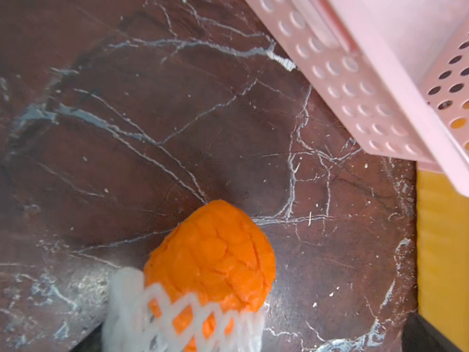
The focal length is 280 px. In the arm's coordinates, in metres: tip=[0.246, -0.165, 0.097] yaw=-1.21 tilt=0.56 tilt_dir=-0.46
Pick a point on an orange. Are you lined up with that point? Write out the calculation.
Orange: pixel (209, 254)
Where the gripper would land: (239, 293)
Offset right in the picture ≈ -0.010 m
Offset up in the picture ≈ 0.014 m
Picture right, in the arm's axes = (cos(yaw), sin(yaw)) = (cos(-1.21), sin(-1.21)) = (0.353, -0.936)
Picture up, in the arm's axes = (-sin(yaw), cos(yaw)) = (0.936, 0.353)
Move = offset right * picture right + offset up * picture up = -0.010 * (0.353, -0.936) + 0.014 * (0.936, 0.353) = (0.010, 0.014) m
Target = tip + move = (0.246, -0.165) + (0.010, 0.014) = (0.256, -0.151) m
Length of the move = sqrt(0.010^2 + 0.014^2) = 0.017 m
Lined up (within 0.02 m)? 0.017 < 0.02, so yes
